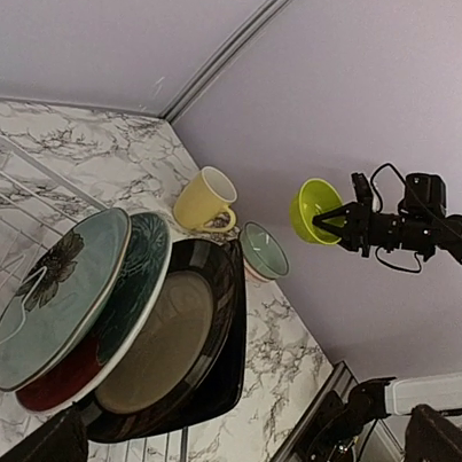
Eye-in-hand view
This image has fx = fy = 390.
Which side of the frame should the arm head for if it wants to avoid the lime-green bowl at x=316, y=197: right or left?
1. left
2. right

1.

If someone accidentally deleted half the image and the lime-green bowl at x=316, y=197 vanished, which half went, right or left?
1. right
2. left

1.

